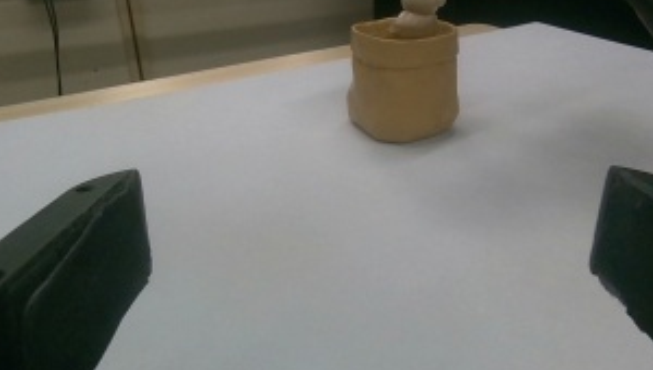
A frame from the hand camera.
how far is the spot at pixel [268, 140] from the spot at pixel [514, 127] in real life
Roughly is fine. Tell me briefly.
8 inches or so.
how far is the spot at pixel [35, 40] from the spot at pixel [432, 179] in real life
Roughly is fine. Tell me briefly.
53 inches or so.
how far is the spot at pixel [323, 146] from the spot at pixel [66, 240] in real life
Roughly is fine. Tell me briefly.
11 inches or so.
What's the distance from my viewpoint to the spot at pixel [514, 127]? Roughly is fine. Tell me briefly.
Looks like 15 inches.
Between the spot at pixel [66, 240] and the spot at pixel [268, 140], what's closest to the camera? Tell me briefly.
That's the spot at pixel [66, 240].
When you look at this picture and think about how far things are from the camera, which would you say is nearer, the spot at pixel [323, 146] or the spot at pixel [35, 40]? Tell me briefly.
I'd say the spot at pixel [323, 146].
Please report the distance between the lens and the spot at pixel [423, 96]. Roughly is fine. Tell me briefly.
About 13 inches.
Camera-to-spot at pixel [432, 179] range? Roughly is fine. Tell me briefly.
Around 12 inches.
